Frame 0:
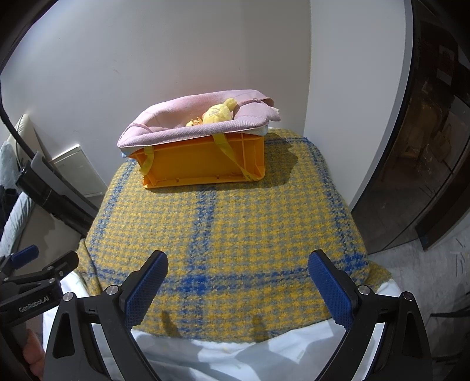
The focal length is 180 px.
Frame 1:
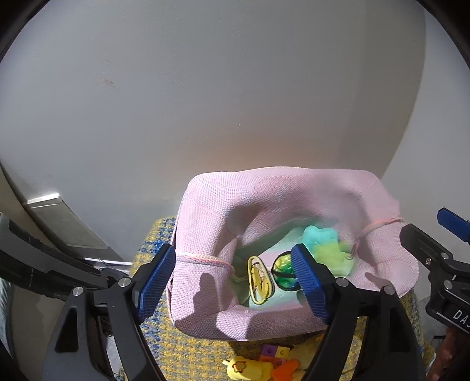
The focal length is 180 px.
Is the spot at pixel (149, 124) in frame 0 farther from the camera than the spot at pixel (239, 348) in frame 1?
yes
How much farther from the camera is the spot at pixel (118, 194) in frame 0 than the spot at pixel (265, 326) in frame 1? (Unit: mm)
270 mm
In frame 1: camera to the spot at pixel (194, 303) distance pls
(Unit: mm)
139 mm
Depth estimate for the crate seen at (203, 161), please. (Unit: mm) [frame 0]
353 mm
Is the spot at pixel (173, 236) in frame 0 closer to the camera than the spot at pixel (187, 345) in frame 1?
no
